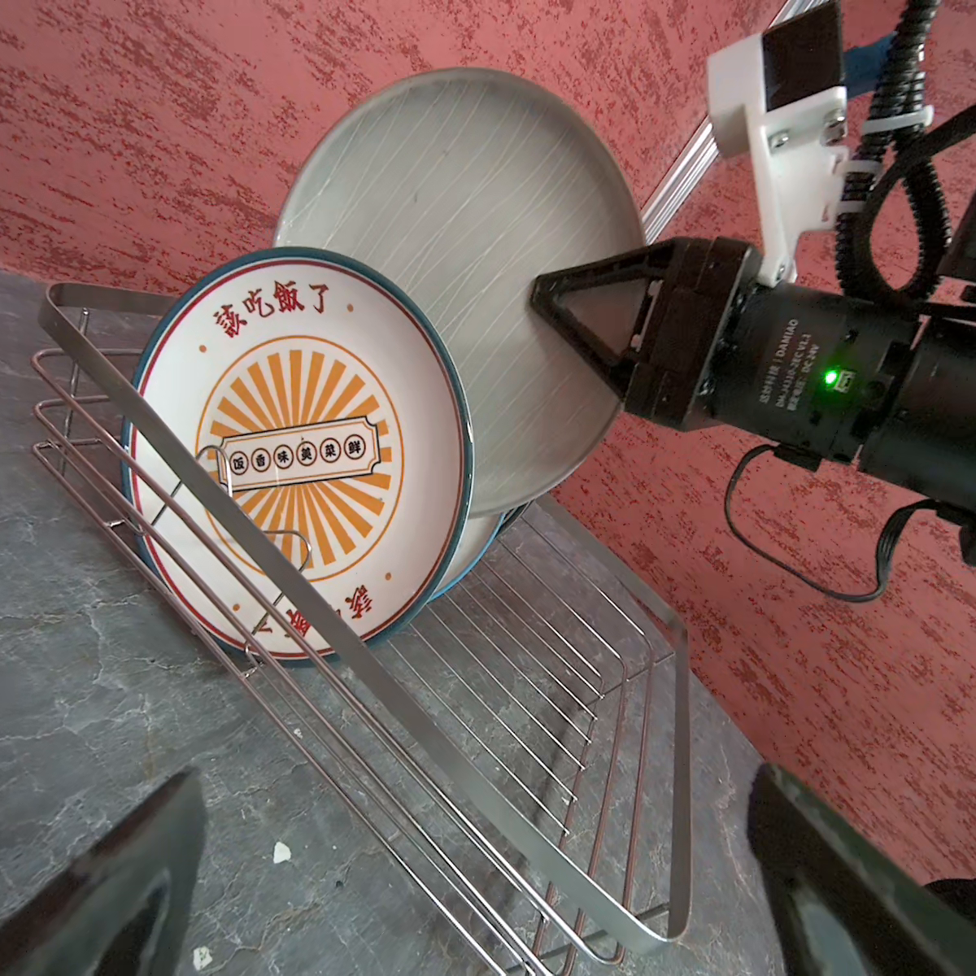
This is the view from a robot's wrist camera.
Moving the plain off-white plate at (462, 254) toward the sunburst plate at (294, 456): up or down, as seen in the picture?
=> down
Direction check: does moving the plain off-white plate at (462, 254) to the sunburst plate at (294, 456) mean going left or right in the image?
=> left
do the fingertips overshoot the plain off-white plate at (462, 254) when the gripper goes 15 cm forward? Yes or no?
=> No.
